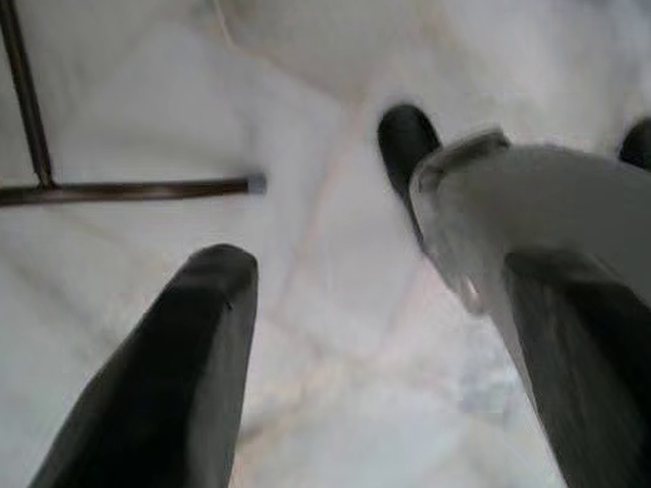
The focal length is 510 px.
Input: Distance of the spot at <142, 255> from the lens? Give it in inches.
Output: About 26.1 inches
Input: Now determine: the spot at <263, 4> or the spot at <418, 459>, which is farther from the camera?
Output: The spot at <418, 459>
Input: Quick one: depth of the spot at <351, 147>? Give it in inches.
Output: About 24.0 inches
